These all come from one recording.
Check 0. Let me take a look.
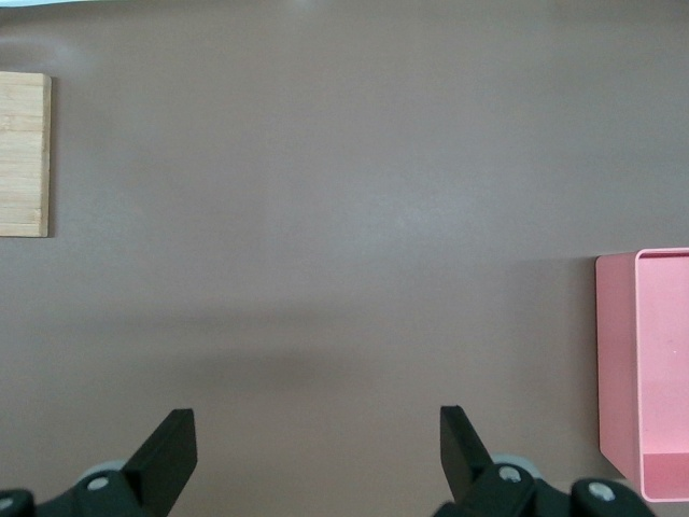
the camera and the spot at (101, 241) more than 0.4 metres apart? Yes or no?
yes

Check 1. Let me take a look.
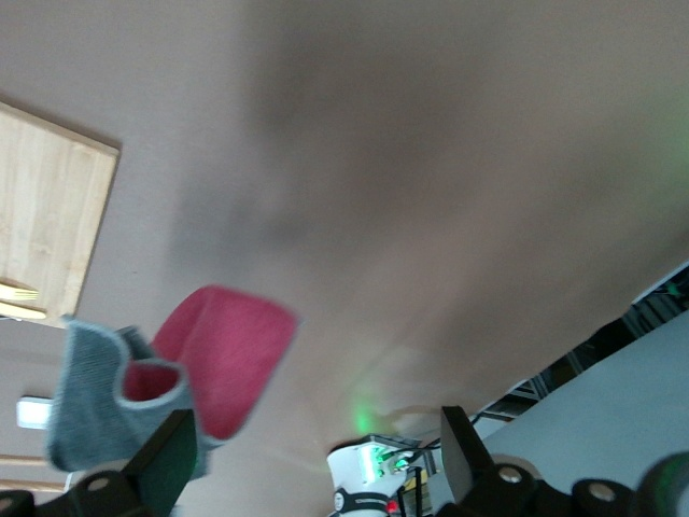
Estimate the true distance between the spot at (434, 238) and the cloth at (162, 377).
0.411 metres

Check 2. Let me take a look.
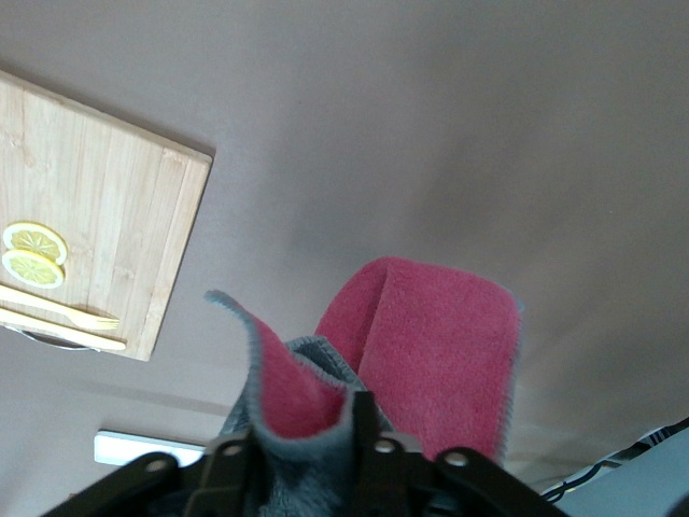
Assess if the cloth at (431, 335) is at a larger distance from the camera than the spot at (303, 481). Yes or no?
yes

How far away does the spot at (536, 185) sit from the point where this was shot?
0.417 metres

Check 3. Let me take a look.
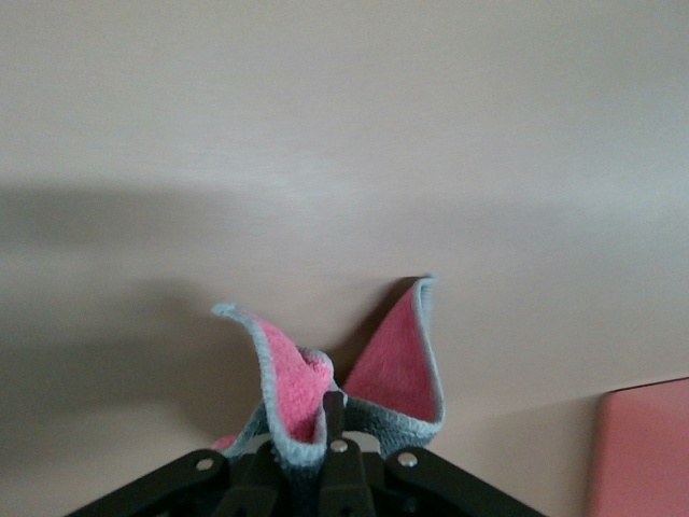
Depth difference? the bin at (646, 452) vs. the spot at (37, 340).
0.117 metres

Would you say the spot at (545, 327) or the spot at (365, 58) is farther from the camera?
the spot at (545, 327)

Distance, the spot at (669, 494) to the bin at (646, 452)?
0.028 metres

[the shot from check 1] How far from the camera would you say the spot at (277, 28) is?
0.388 metres

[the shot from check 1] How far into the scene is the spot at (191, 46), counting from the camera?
0.391 metres

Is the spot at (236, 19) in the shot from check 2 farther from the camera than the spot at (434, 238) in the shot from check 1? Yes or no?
no

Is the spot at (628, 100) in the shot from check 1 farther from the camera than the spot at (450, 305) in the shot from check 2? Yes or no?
yes

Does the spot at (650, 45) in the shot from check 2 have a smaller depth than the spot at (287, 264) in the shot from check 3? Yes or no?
no

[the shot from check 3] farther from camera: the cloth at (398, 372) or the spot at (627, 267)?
the spot at (627, 267)

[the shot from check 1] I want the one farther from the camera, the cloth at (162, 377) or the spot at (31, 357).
the spot at (31, 357)

